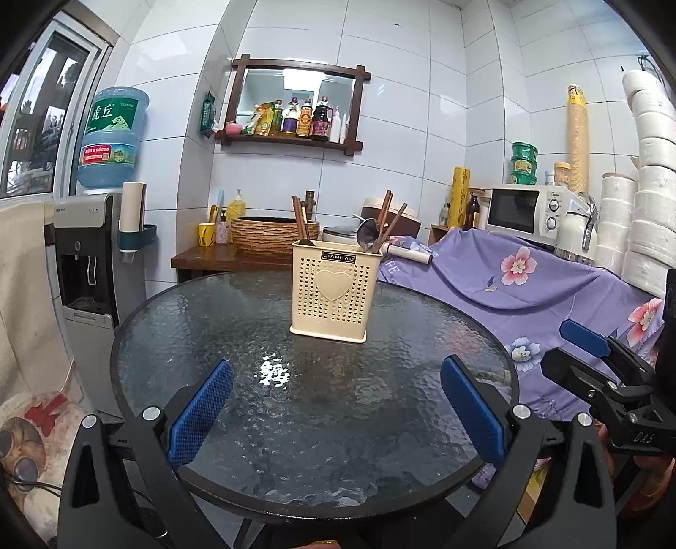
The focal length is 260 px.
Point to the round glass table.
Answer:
(237, 431)

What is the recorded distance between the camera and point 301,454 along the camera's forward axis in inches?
8.19

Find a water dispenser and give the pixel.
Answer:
[91,253]

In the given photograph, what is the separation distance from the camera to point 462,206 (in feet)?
4.223

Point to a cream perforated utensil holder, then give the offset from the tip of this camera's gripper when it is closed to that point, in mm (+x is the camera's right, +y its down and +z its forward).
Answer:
[331, 291], offset (-10, -23, 287)

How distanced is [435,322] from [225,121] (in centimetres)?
135.9

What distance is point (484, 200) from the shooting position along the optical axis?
1.151 m

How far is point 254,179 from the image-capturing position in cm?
124.3

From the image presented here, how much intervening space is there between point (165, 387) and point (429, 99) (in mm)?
1799

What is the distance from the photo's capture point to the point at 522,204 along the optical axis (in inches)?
34.80

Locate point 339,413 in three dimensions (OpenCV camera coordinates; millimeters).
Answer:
(2, 149, 272)

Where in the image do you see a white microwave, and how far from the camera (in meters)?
(522, 208), 0.886 meters

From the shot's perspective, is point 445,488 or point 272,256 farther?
point 272,256

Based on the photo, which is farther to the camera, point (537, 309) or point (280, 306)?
point (537, 309)

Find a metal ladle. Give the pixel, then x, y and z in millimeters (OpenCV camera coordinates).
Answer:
[369, 232], at (54, -89, 436)

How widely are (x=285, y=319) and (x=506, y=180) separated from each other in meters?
1.323

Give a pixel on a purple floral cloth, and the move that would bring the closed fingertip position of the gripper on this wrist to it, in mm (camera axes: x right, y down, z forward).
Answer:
[528,282], offset (670, -39, 599)

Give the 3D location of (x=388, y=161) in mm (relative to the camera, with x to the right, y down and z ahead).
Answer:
(292, -694, 1340)

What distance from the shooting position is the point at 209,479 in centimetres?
15.6

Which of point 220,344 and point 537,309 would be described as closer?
point 220,344

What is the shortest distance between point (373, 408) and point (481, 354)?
27.6cm

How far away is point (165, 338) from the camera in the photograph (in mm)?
354

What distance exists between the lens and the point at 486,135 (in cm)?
116.6
